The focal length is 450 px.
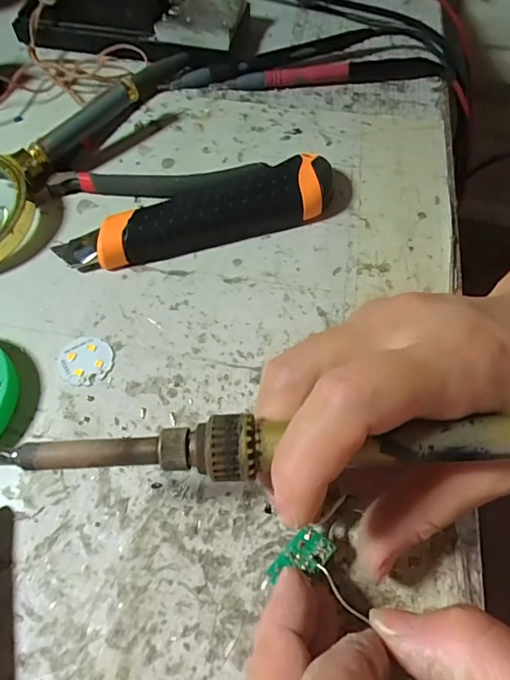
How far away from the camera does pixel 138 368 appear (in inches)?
8.17

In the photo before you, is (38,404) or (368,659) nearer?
(368,659)

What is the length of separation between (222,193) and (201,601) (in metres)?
0.186

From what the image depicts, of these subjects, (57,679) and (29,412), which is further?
(29,412)

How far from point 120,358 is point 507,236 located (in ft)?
2.147

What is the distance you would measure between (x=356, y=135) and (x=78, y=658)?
29.9 centimetres

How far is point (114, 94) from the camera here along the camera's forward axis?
0.259 metres

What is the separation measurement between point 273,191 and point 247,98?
0.359 feet

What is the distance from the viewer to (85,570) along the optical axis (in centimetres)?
16.7

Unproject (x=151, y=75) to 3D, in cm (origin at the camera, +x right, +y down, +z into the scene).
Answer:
(-7.1, -18.1, 31.1)

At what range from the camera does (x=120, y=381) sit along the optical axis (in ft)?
0.671

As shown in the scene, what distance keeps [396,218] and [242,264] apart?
3.61 inches

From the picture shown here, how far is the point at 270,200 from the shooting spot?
237 mm

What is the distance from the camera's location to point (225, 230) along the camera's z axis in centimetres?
23.6

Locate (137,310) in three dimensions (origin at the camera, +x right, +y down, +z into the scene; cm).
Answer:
(-5.8, -1.4, 22.3)

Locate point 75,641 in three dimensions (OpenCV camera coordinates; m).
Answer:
(-0.062, 0.104, 0.156)

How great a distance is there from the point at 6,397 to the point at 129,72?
0.248m

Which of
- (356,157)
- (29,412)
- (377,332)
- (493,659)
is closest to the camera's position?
(493,659)

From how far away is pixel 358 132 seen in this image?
0.288 m

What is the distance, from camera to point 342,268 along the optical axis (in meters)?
0.237

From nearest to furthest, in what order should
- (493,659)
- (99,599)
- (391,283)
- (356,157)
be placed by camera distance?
(493,659)
(99,599)
(391,283)
(356,157)

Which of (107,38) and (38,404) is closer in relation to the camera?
(38,404)

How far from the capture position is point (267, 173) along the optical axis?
9.61 inches
